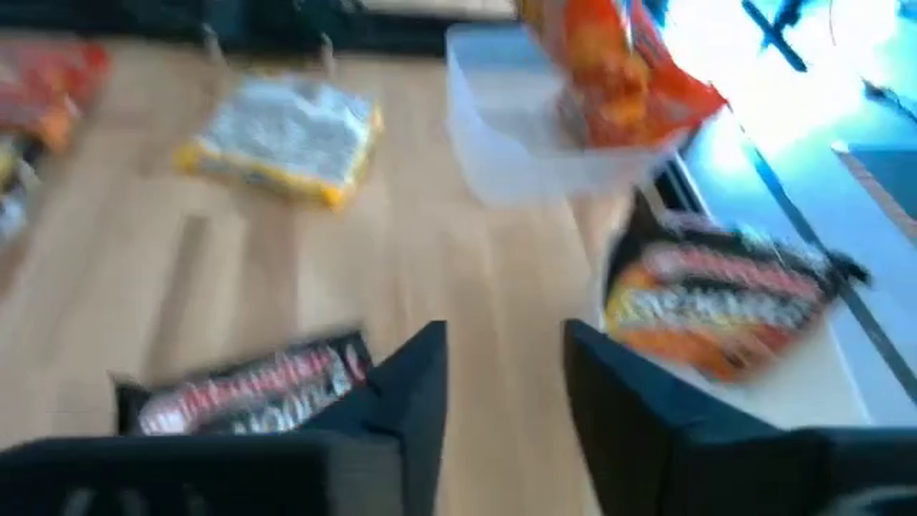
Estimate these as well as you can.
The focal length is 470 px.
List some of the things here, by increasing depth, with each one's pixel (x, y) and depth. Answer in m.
black snack bar: [278, 392], 0.254 m
black orange snack package: [698, 293], 0.281 m
white plastic bin: [510, 144], 0.342 m
red snack package: [45, 86], 0.349 m
orange snack bag: [625, 86], 0.359 m
yellow silver snack package: [294, 135], 0.364 m

